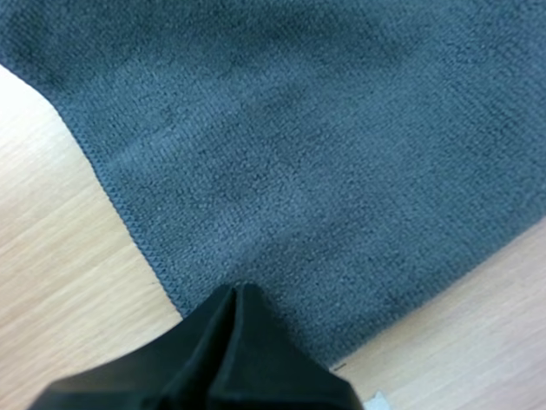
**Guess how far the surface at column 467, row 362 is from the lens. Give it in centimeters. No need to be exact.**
12 cm

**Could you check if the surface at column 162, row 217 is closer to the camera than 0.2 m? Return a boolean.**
True

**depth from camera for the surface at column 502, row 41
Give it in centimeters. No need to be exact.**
11 cm

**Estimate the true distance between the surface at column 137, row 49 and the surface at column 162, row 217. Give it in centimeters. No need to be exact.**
6 cm

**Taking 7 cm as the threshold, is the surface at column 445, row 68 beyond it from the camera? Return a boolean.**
True

